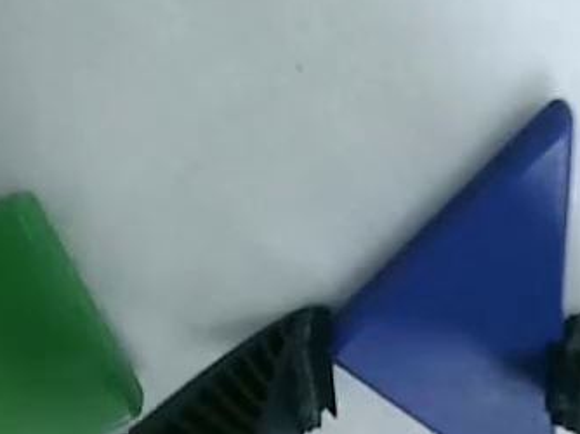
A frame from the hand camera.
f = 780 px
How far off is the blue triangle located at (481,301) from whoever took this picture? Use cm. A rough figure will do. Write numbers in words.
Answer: Twelve centimetres.
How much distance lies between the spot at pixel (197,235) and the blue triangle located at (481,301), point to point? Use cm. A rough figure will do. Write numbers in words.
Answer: Five centimetres.
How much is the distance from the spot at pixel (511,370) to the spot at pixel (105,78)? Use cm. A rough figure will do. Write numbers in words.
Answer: Eight centimetres.
